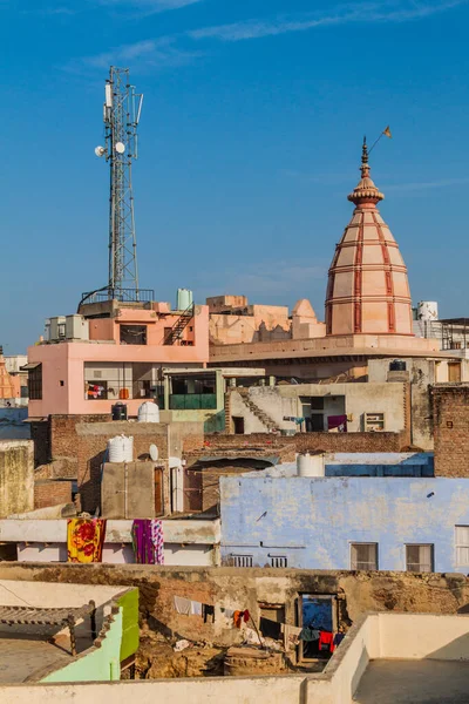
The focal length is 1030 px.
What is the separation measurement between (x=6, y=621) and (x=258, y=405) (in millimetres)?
23953

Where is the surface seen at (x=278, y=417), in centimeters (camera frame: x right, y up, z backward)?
(172, -254, -4034)

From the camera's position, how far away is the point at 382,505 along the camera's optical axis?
21.7m

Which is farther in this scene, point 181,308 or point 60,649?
point 181,308

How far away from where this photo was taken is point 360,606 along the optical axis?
18266 mm

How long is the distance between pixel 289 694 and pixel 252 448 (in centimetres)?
1716

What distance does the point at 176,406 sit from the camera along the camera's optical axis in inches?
1697

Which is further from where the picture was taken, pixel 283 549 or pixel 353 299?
pixel 353 299

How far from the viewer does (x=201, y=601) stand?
1898 centimetres

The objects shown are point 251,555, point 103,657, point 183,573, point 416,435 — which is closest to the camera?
point 103,657

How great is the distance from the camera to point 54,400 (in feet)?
145

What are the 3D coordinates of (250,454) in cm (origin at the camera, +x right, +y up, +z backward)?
(42, -271, -2725)

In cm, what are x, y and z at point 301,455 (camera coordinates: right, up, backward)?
(154, -237, -2356)

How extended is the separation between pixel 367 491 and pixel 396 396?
1688 cm

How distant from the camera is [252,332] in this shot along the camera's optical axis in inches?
2408

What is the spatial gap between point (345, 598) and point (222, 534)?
16.1ft

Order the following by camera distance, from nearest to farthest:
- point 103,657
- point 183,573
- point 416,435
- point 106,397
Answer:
point 103,657
point 183,573
point 416,435
point 106,397

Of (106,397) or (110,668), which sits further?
(106,397)

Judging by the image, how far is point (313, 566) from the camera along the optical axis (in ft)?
72.3

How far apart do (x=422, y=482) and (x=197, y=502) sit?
755 cm

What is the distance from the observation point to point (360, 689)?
13531 mm

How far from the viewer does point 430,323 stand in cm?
6384

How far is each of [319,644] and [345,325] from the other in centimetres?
3308
